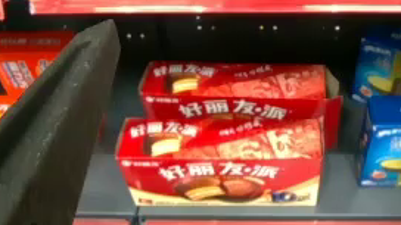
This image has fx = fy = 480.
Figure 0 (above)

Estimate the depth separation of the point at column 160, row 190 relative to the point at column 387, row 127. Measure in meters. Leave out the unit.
0.08
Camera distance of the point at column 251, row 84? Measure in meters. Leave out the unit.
0.51
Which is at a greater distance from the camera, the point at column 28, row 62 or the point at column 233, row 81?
point at column 28, row 62
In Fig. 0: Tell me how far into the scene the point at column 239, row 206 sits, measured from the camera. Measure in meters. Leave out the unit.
0.55
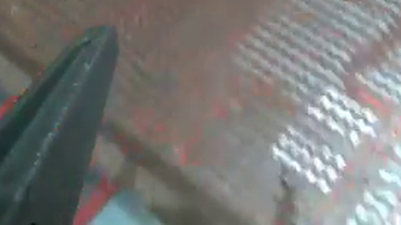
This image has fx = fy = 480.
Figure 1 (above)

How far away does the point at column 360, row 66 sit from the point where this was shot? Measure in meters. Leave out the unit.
0.37
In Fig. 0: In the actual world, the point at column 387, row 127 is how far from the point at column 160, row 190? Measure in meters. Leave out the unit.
0.25
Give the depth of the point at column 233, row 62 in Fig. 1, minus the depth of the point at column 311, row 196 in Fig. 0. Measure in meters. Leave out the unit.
-0.13
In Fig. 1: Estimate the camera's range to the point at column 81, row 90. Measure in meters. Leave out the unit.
0.10
